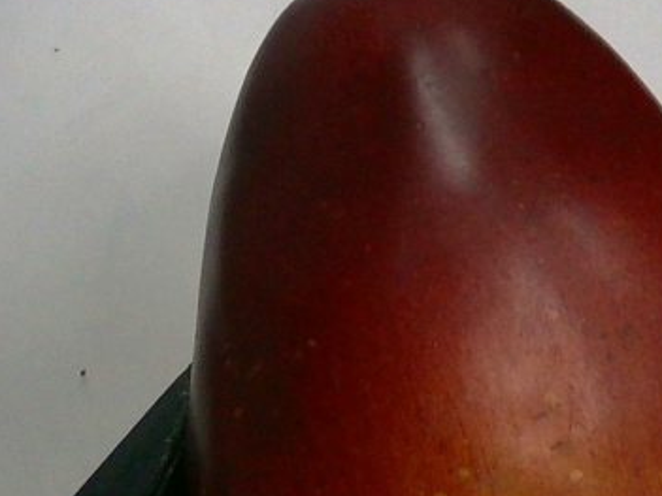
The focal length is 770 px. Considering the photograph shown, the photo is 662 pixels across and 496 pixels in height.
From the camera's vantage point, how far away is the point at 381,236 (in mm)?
67

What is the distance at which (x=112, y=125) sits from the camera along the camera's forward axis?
0.186 metres

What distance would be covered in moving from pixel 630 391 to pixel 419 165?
27 mm

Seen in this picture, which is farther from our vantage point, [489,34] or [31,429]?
[31,429]

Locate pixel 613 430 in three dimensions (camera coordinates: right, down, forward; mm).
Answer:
(24, 15, 63)

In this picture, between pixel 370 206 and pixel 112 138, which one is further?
pixel 112 138

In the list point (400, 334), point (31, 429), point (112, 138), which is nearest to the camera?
point (400, 334)

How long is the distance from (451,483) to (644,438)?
0.017 m

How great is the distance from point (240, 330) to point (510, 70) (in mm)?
37

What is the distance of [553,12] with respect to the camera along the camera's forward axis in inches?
3.23

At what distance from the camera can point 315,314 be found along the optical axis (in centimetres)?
6.6

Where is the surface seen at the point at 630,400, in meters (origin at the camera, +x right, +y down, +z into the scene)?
(0.025, 0.013, 0.064)

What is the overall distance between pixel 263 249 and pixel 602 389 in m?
0.032

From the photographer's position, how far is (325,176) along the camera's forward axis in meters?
0.071

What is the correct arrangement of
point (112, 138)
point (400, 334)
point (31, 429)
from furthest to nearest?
1. point (112, 138)
2. point (31, 429)
3. point (400, 334)

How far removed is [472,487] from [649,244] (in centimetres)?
2.7

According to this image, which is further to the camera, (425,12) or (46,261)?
(46,261)

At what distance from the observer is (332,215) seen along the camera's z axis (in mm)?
69

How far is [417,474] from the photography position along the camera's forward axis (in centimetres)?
6.2

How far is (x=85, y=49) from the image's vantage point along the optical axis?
193 mm

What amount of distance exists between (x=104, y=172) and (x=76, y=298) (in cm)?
3.1

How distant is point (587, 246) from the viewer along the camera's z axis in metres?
0.067

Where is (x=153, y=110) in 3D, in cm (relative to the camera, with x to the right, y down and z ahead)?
(-4.3, -3.4, 18.6)
